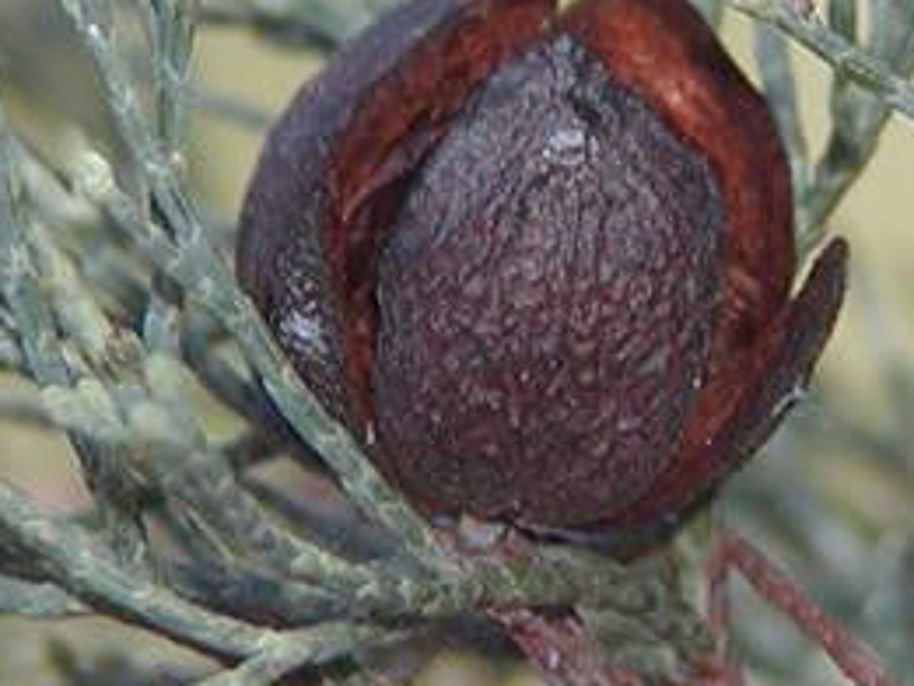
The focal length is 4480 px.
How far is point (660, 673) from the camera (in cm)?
17.7
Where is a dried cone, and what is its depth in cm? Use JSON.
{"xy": [541, 250], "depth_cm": 16.3}
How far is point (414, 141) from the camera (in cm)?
16.8
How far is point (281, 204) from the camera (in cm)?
16.9
